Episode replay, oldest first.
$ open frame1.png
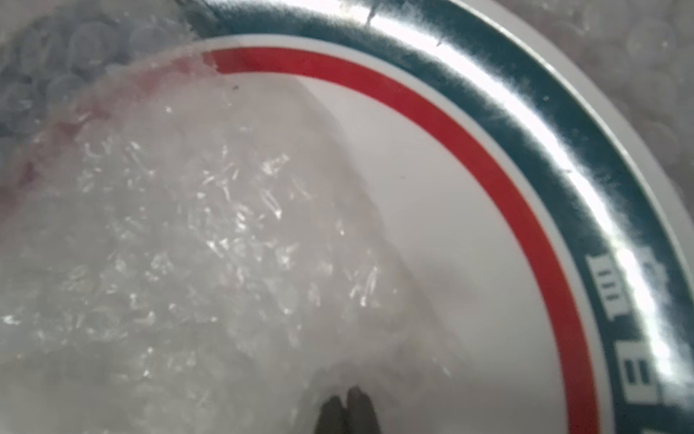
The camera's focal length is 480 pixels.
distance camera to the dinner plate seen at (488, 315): 106 millimetres
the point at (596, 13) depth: 111 millimetres
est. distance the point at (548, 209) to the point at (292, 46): 67 millimetres
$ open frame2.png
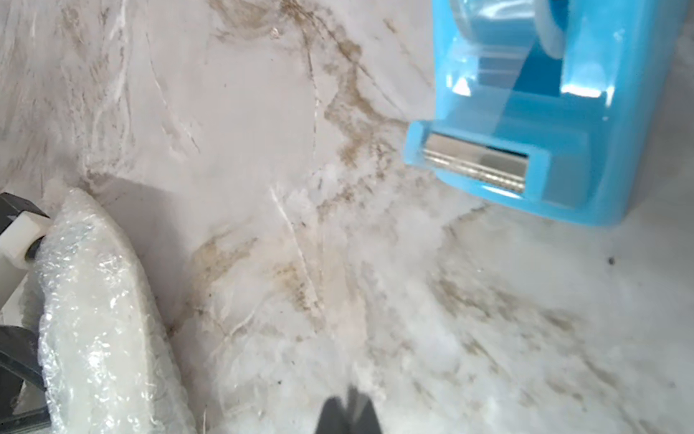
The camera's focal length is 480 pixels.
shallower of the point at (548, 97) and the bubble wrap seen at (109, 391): The point at (548, 97)
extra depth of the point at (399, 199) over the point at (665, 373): 50 millimetres
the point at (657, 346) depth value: 122 millimetres
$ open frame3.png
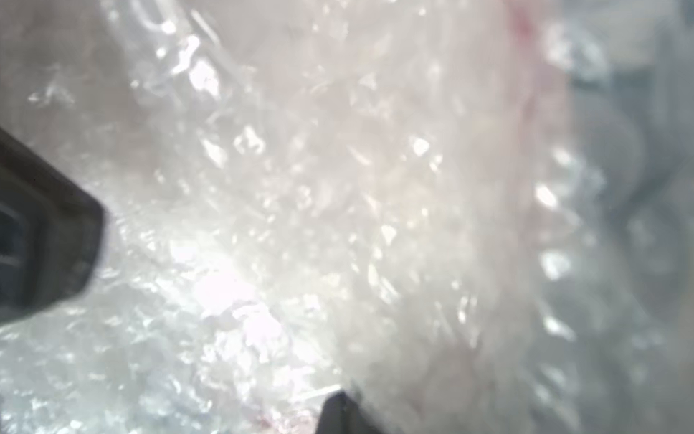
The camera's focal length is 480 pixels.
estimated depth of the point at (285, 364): 119 millimetres
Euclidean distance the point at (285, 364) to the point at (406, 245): 49 millimetres
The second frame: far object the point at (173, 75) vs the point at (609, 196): The point at (173, 75)
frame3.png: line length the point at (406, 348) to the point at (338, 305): 16 millimetres
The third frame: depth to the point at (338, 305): 102 millimetres
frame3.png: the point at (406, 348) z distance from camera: 96 millimetres
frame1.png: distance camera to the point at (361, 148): 112 millimetres
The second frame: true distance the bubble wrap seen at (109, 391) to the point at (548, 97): 227 millimetres
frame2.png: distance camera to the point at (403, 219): 171 millimetres
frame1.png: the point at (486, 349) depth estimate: 106 millimetres
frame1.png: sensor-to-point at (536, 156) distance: 100 millimetres
